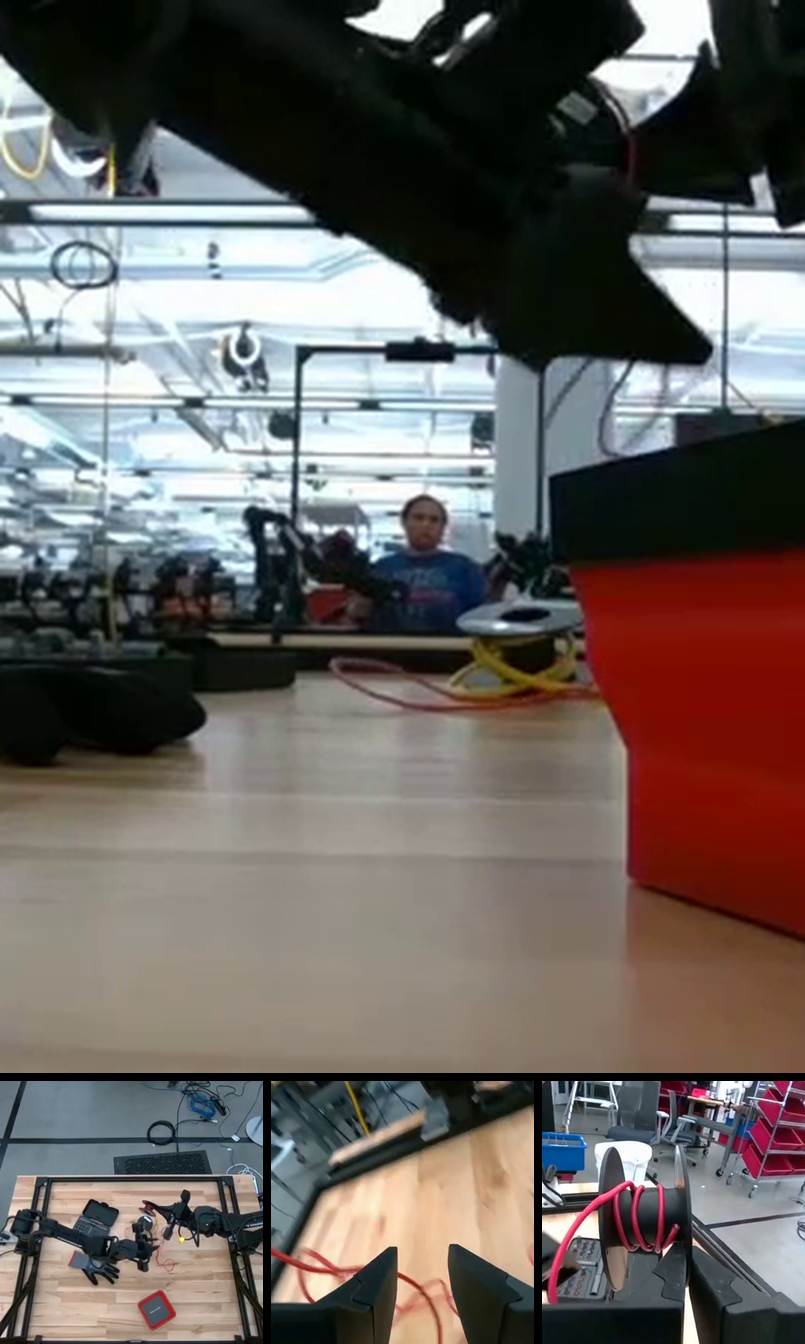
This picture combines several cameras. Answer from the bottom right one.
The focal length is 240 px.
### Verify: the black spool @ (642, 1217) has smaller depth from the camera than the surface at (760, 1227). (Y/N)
Y.

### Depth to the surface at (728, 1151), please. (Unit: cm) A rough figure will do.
About 341 cm.

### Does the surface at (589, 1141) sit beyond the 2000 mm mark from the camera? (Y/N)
Y.

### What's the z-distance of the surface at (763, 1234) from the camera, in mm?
About 2281 mm.

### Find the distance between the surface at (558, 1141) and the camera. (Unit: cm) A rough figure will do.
About 190 cm.

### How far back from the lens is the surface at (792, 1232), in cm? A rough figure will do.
About 240 cm.

